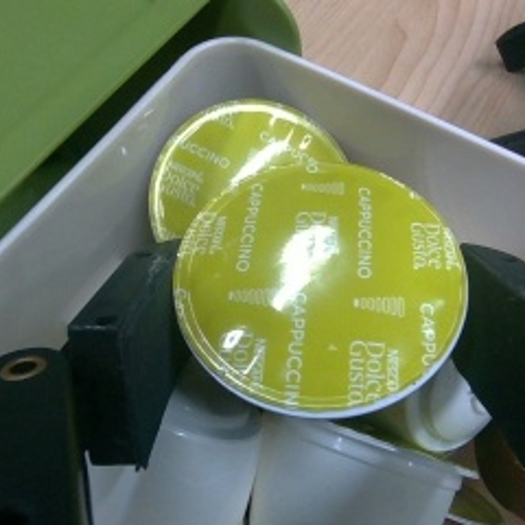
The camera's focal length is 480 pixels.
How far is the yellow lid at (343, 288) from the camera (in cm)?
7.8
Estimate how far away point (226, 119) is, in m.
0.119
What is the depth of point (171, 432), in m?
0.082
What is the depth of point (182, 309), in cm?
7.6
